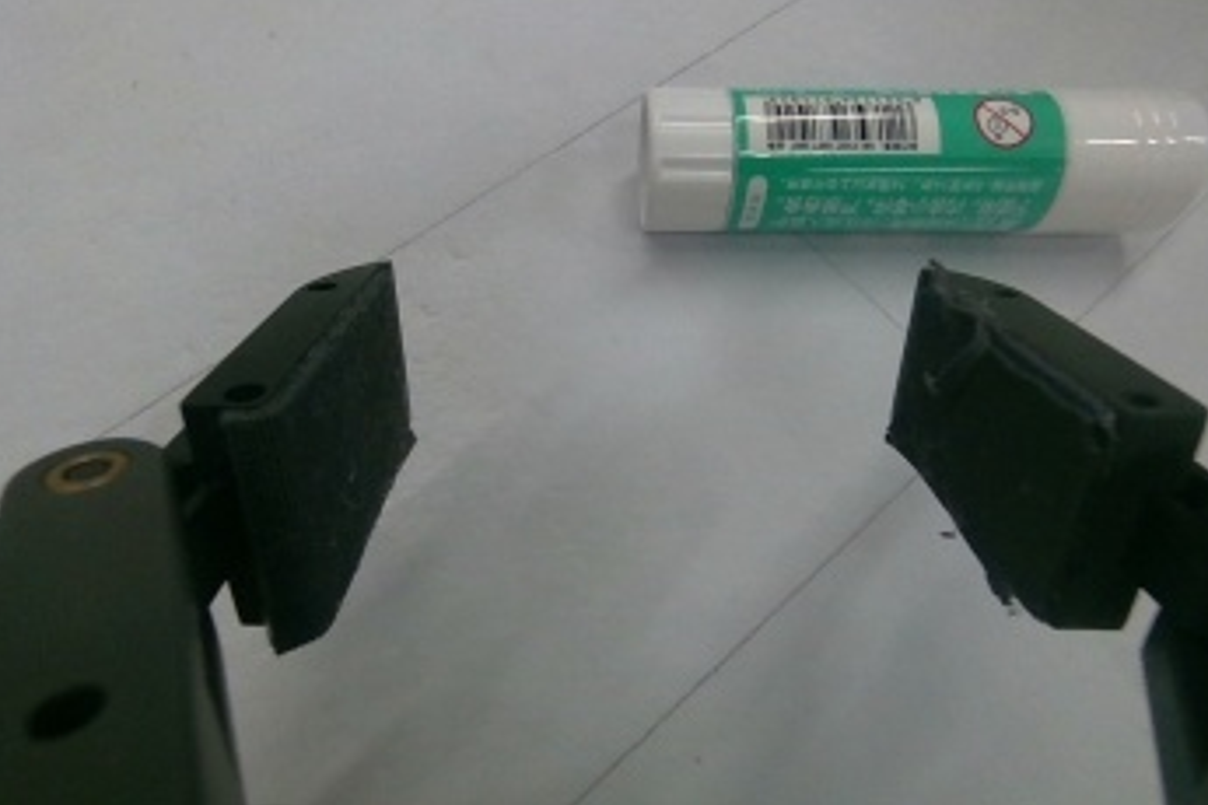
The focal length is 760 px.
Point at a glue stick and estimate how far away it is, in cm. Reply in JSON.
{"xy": [765, 159], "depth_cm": 12.7}
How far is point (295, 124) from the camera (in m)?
0.155
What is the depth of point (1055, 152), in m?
0.127
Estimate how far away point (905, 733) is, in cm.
11.3
